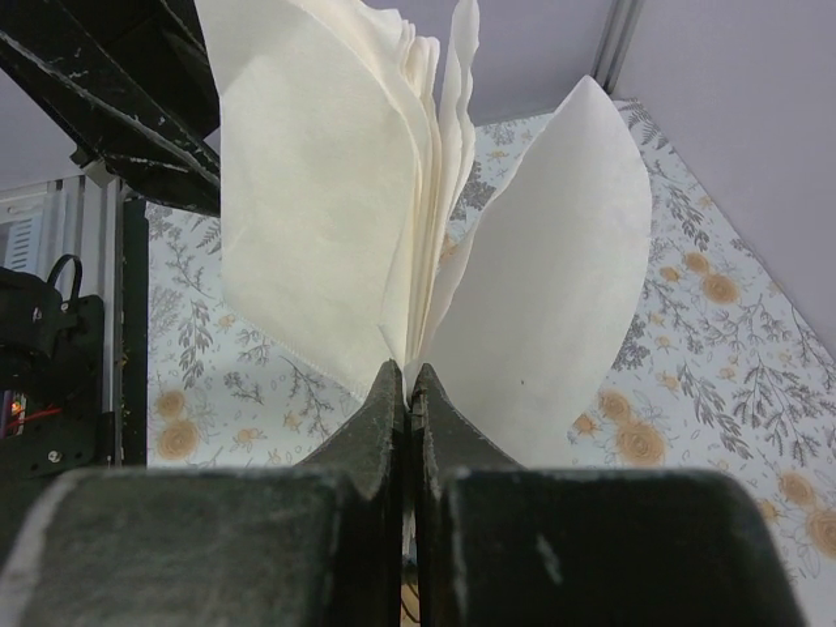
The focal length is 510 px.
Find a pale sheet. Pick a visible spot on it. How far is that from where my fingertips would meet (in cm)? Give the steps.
Where the fingertips would meet: pixel (408, 375), depth ≈ 14.9 cm
Pale sheet: pixel (529, 336), depth ≈ 16.4 cm
Ahead = object depth - fingertip depth = 16.4 - 14.9 = 1.5 cm
Right of the fingertips ≈ 3.9 cm
Down from the fingertips ≈ -1.1 cm
Distance = sqrt(ahead^2 + right^2 + down^2) = sqrt(1.5^2 + 3.9^2 + (-1.1)^2) = 4.3 cm
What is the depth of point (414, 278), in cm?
12.5
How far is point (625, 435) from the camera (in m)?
0.497
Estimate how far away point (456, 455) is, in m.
0.082
